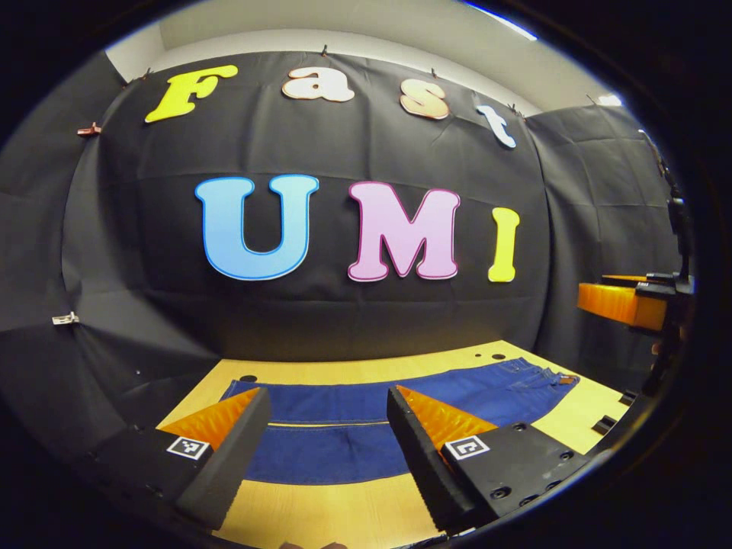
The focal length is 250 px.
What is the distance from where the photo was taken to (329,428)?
0.428 meters

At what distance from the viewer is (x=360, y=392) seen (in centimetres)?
59.9

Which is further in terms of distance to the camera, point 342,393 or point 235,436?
point 342,393

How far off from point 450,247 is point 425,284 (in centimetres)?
15.5

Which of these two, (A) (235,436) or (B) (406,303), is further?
(B) (406,303)

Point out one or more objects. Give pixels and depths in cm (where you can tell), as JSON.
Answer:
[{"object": "dark blue jeans", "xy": [329, 434], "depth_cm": 40.6}, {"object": "pale wooden tabletop", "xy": [329, 519]}]

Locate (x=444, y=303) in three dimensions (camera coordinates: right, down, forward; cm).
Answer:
(27.0, 10.8, 80.1)

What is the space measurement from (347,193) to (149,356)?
0.889 metres

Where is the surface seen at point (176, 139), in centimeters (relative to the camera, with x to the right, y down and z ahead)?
(-56.3, -49.6, 47.2)

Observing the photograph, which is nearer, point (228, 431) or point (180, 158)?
point (228, 431)

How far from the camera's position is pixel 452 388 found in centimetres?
62.5

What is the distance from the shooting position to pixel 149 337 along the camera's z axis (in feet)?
1.777

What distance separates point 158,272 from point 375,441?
779mm

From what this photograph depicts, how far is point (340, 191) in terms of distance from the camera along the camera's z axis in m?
0.645

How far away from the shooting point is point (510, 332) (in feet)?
3.067

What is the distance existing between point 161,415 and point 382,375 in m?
0.717

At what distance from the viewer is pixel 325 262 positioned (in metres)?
0.672

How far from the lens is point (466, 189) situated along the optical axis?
73.3 cm
